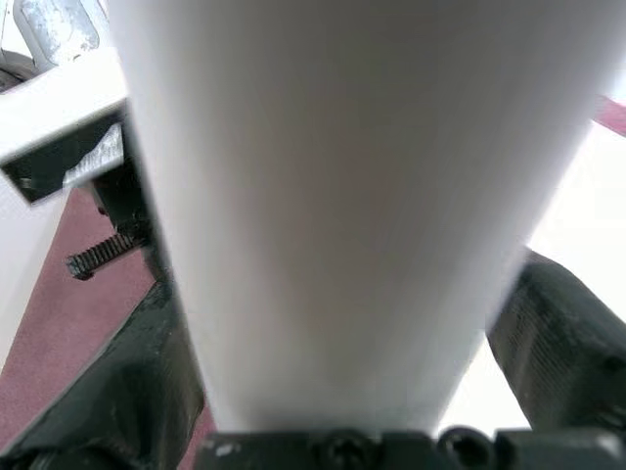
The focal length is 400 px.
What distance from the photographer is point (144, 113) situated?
0.187 ft

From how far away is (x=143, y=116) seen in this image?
58mm

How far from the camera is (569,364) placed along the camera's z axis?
6.2 cm

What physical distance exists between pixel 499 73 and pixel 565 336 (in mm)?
44

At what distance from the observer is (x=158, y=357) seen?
0.210ft

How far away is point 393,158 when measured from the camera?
0.048 meters

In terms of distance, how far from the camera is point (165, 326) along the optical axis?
0.067m

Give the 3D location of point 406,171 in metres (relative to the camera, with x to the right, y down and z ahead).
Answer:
(0.012, -0.007, 0.049)

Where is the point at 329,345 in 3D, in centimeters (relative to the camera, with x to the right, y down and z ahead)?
(0.3, 1.9, 6.4)

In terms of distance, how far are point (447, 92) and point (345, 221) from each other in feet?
0.064

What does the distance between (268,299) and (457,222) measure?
0.030 m

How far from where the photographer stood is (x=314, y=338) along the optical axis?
0.208ft

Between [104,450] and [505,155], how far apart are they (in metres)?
0.069

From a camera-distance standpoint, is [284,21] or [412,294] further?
[412,294]

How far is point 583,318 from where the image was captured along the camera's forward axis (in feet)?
0.206

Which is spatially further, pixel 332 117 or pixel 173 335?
pixel 173 335

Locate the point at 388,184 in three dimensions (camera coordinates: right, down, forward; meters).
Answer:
(0.010, -0.006, 0.050)

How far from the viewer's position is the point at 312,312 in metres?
0.061

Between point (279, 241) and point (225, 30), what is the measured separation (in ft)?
0.087
